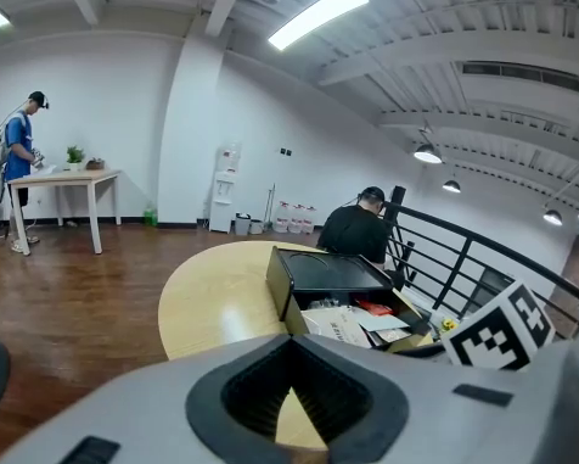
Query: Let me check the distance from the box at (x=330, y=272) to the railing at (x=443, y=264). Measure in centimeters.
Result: about 183 cm
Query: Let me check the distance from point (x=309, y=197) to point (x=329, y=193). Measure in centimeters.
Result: about 46 cm
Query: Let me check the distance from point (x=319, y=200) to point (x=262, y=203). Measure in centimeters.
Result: about 118 cm
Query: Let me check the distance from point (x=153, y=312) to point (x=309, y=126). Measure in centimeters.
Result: about 328 cm
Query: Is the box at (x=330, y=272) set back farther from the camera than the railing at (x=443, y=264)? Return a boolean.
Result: false
